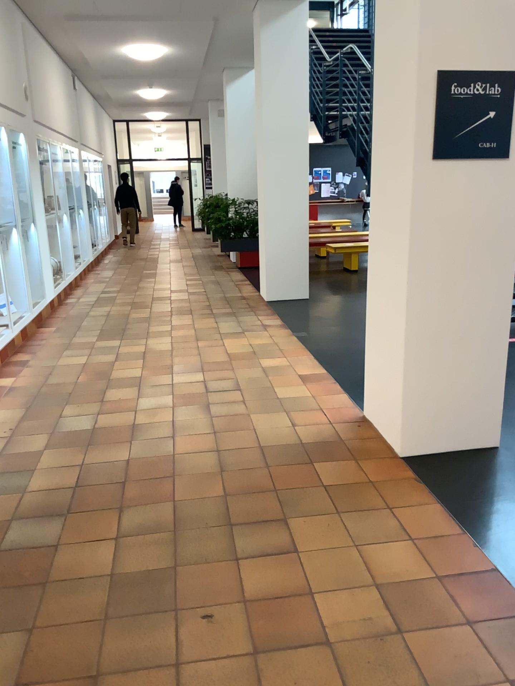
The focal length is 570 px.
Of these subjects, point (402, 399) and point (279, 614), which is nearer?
point (279, 614)

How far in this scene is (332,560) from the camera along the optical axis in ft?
7.59

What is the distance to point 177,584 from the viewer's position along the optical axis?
2.20 m

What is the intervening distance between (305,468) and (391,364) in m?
0.78

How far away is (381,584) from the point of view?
217cm

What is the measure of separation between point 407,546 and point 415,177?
5.70 ft

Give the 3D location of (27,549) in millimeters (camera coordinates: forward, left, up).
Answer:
(2453, 992, -925)

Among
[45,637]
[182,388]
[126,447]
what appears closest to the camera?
[45,637]

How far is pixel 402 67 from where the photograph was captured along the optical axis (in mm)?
2814

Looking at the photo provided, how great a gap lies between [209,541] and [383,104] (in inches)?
91.3

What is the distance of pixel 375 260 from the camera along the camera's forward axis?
3291 mm

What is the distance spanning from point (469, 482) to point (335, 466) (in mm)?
686

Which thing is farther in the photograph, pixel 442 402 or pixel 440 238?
pixel 442 402

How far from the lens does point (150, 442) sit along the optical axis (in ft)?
11.3

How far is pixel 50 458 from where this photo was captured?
3285 mm

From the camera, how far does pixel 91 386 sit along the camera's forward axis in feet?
14.8

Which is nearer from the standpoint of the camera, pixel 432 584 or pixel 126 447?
pixel 432 584

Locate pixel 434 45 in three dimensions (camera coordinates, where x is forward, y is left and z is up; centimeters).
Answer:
(271, -85, 138)

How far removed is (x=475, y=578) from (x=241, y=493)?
1.14 m

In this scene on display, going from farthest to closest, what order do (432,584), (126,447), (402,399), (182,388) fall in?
(182,388) > (126,447) > (402,399) > (432,584)

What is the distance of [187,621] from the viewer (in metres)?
2.01

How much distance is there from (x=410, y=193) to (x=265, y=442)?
163 cm

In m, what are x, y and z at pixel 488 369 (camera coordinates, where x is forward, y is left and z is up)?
(3.14, -1.28, -0.19)
